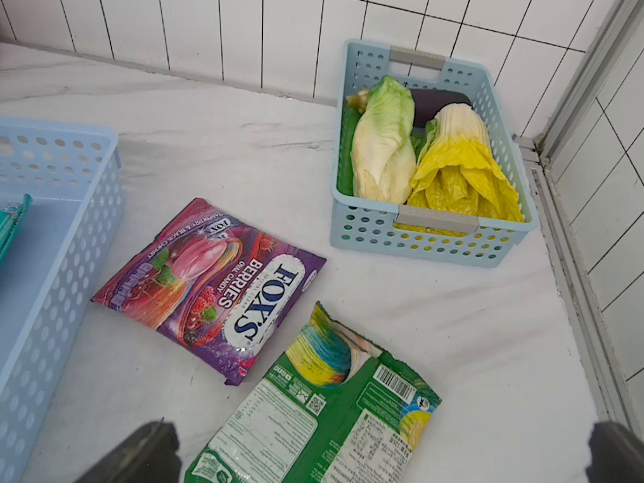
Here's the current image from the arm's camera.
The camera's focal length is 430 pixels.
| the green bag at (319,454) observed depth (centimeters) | 31.7 |
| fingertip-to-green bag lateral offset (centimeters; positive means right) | -4.9 |
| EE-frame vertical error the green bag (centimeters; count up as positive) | -21.0 |
